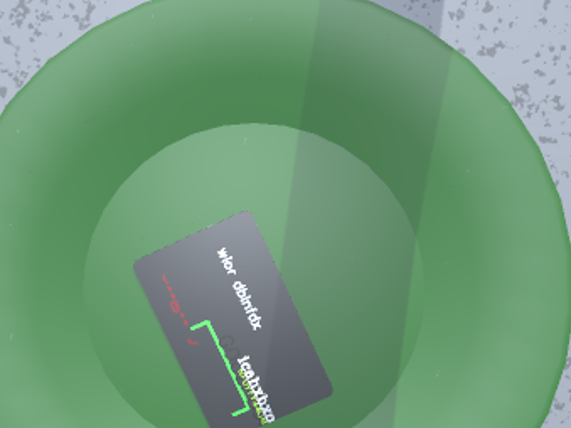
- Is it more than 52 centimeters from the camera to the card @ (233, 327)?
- No.
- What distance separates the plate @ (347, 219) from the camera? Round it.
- 31 centimeters.
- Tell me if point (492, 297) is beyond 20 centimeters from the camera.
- Yes.
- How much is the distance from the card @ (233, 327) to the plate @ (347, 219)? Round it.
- 6 centimeters.
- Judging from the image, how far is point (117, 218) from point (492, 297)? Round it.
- 15 centimeters.
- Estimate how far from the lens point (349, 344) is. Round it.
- 32 centimeters.
